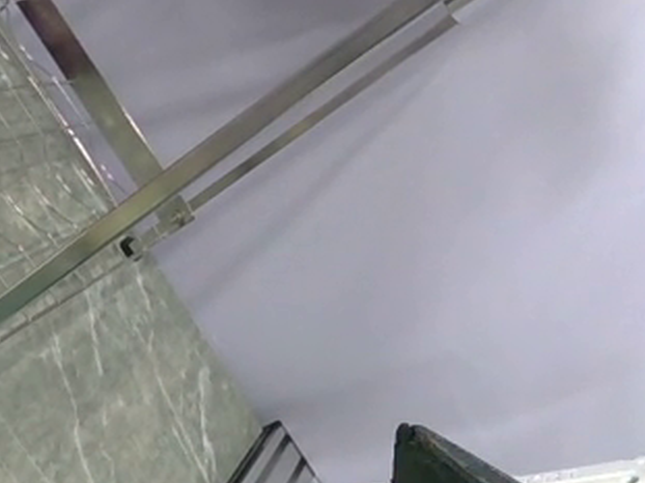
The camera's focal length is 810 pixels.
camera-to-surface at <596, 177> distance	72.5 cm
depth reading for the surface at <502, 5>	71.4 cm
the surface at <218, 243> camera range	78.4 cm
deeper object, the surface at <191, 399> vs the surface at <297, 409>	the surface at <297, 409>
